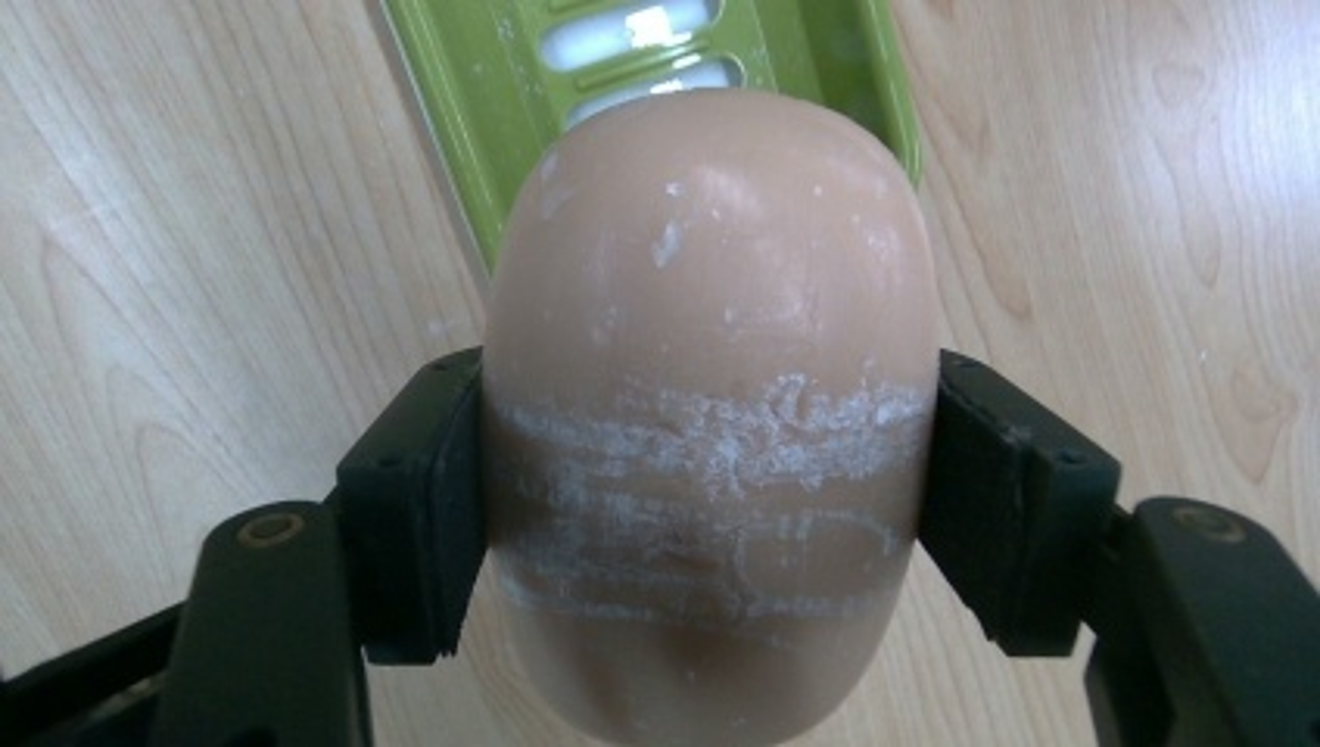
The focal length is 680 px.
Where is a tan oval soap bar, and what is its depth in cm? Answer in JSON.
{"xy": [708, 387], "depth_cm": 6.5}
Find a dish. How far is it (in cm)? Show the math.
Pixel: (471, 76)
Edges: (434, 137), (894, 40)
Size in pixels = √((894 - 434)² + (137 - 40)²) = 470 px
Physical size ≈ 8.9 cm
Depth = focal length · physical size / size in pixels = 680 · 8.9 / 470 = 12.9 cm
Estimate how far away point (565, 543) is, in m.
0.072
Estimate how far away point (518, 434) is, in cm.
7.2
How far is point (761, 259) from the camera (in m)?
0.063
